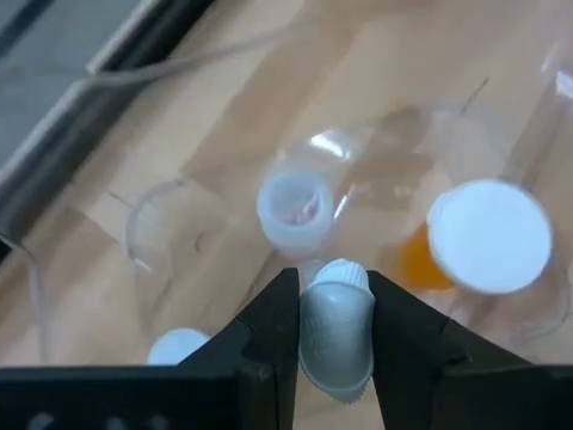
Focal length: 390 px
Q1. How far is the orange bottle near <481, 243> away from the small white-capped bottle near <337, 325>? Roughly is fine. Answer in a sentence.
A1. Measured point to point, the orange bottle near <481, 243> and the small white-capped bottle near <337, 325> are 8 cm apart.

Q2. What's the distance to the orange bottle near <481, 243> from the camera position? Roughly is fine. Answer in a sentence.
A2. The estimated depth of the orange bottle near <481, 243> from the camera is 14 cm.

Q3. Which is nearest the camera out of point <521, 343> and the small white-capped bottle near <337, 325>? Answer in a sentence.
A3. In the depth comparison of point <521, 343> and the small white-capped bottle near <337, 325>, the closer one is the small white-capped bottle near <337, 325>.

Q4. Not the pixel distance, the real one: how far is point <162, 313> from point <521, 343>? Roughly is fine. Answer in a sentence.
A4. The direct distance between point <162, 313> and point <521, 343> works out to 20 cm.

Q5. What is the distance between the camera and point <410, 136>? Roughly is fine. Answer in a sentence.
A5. Measured from the camera, point <410, 136> is 24 cm away.

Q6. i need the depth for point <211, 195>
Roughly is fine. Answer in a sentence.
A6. Point <211, 195> has a depth from the camera of 24 cm.

